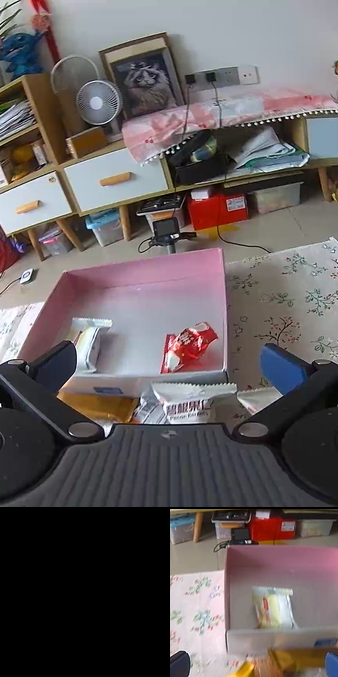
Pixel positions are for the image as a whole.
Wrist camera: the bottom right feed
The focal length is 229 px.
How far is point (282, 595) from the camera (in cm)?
33.6
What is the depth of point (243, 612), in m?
0.334
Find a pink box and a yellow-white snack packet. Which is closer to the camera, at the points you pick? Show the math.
Pink box: at (289, 563), depth ≈ 42.4 cm
Yellow-white snack packet: at (273, 607), depth ≈ 32.1 cm
Depths: 32.1 < 42.4
Closer: yellow-white snack packet
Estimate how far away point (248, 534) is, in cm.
92.1
